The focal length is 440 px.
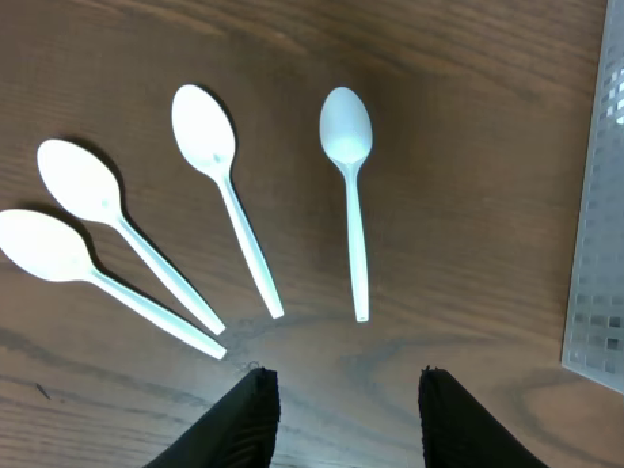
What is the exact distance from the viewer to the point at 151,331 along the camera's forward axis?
0.302 metres

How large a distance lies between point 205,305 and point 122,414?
8.8 centimetres

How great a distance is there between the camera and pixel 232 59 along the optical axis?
1.066 ft

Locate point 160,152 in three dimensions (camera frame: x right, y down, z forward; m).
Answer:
(-0.105, -0.057, 0.316)

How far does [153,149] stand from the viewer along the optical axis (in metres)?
0.316

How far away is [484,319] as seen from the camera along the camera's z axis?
305 mm

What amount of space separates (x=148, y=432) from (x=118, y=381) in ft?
0.126

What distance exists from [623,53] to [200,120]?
0.301m

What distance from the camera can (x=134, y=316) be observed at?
11.93 inches

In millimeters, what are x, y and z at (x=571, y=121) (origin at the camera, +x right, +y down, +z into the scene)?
(199, -87, 323)

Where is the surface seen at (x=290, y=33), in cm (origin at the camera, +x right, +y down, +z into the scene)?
(-1.5, -14.9, 32.8)

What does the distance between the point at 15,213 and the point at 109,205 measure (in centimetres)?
5.8

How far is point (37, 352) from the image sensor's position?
0.984ft

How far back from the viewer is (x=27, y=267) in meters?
0.299

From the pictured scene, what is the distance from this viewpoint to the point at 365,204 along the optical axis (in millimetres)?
314

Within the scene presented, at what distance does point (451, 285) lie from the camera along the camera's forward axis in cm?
30.7

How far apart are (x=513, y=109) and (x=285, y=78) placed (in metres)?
0.173

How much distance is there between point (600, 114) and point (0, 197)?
42.8 cm
